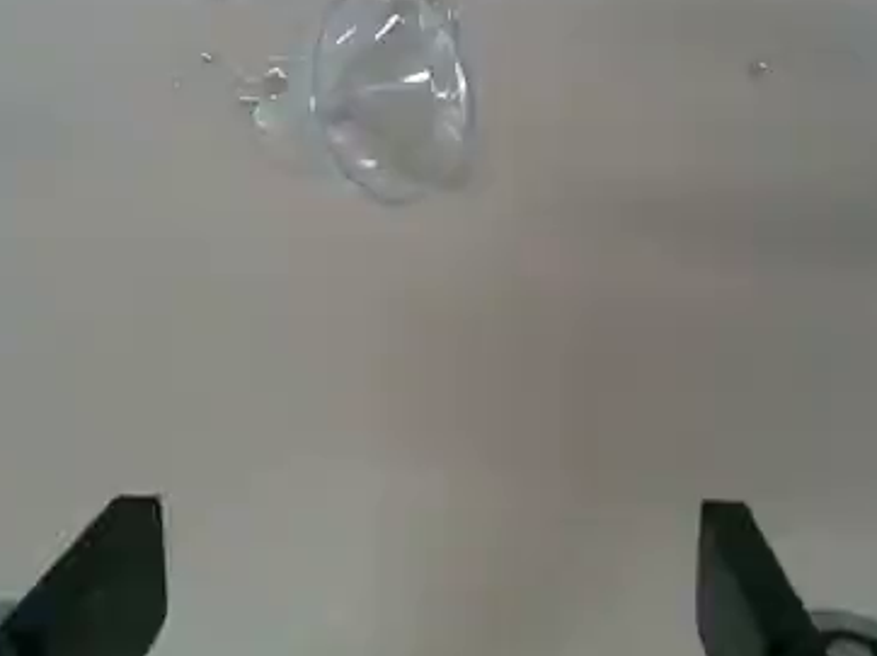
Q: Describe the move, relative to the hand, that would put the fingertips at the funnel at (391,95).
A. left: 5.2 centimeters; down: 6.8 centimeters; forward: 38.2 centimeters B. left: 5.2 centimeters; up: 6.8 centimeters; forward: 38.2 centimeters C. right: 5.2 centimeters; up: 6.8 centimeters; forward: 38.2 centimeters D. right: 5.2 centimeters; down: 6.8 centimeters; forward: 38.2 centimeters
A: B.
